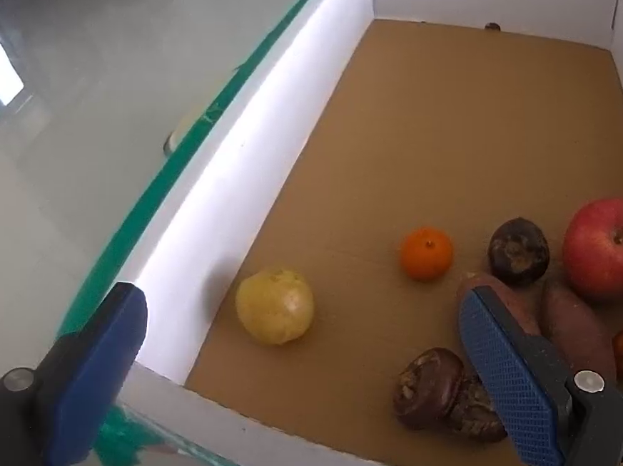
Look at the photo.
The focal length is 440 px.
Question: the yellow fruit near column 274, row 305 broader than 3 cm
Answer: yes

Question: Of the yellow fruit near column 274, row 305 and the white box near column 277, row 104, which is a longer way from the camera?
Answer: the white box

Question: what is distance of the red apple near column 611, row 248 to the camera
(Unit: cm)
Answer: 21 cm

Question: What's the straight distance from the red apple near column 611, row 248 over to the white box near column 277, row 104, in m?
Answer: 0.24 m

